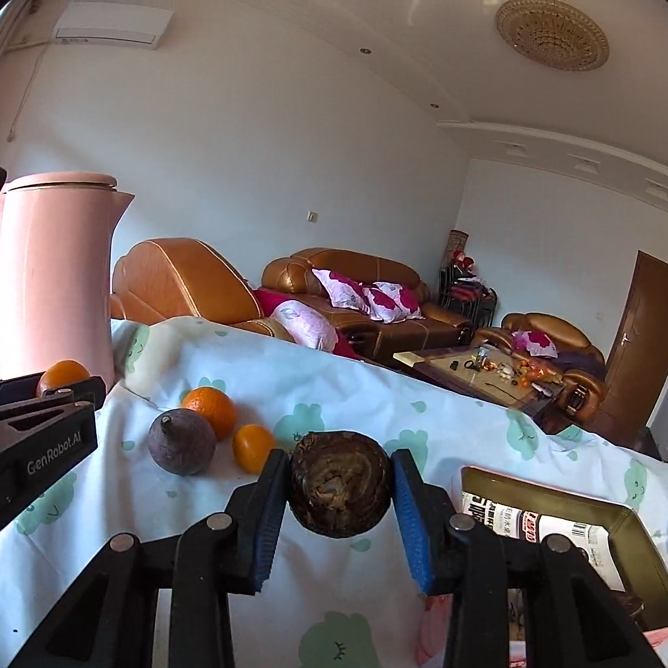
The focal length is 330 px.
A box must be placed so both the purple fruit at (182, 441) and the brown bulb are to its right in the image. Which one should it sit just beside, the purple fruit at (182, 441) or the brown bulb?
the purple fruit
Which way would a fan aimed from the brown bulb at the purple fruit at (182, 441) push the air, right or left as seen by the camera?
left
